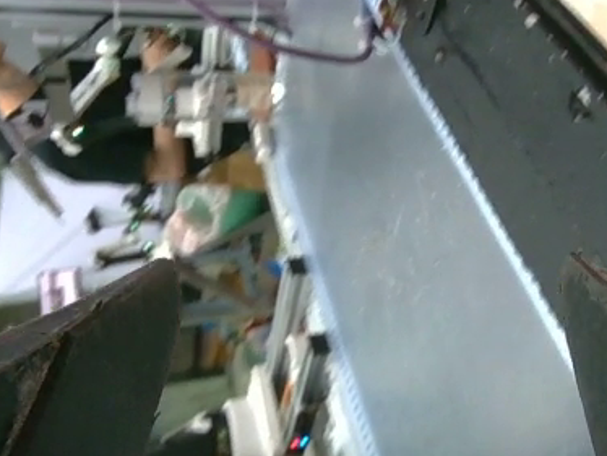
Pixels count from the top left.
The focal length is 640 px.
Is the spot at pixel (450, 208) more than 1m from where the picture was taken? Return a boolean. False
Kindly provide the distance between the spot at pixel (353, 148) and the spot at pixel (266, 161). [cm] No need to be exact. Around 38cm.
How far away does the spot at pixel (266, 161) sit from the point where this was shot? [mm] Around 1014mm.
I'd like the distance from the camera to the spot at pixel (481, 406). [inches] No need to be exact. Around 17in.
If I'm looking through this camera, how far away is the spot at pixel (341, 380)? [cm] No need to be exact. Around 75cm.
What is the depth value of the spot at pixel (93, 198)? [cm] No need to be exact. Around 361cm.
